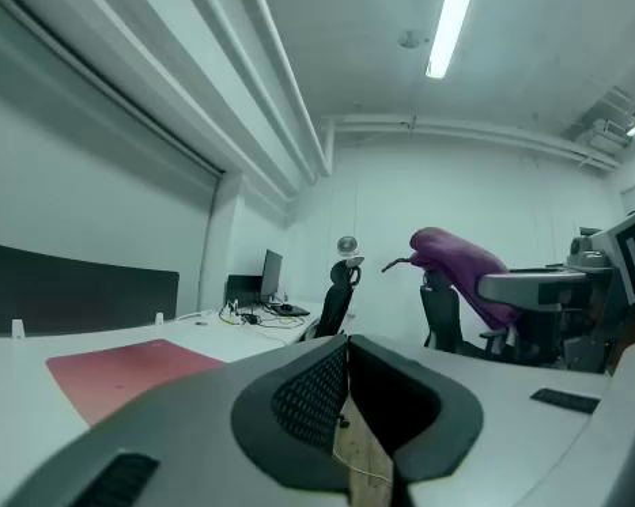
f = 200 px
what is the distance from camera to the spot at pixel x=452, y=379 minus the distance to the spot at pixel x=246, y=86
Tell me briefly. About -0.836 meters.
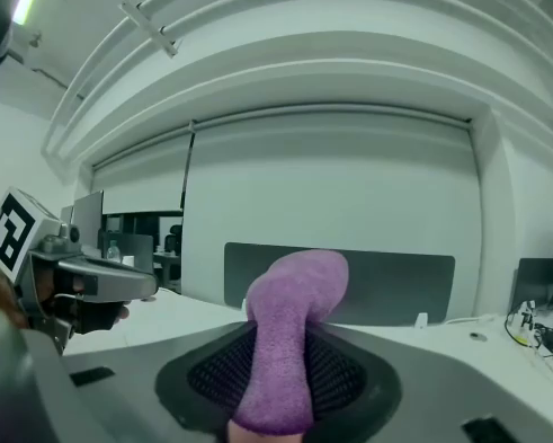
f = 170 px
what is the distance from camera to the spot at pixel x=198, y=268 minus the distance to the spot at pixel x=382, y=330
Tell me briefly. About 0.512 meters.
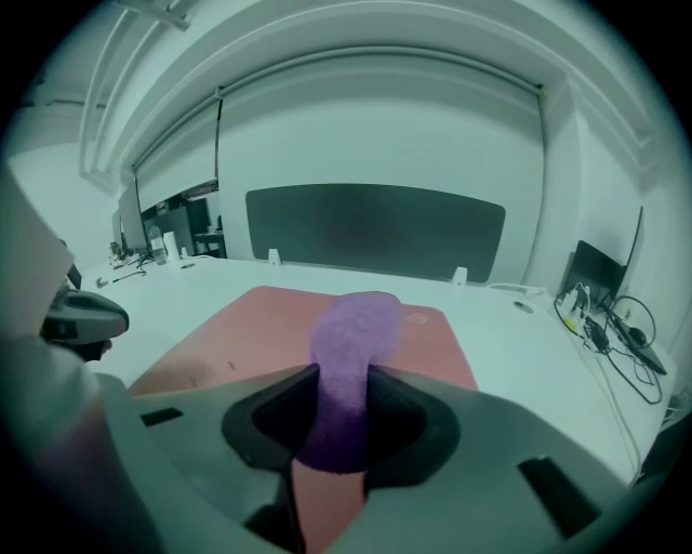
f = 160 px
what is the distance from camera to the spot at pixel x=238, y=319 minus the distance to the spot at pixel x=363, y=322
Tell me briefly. About 0.150 meters.
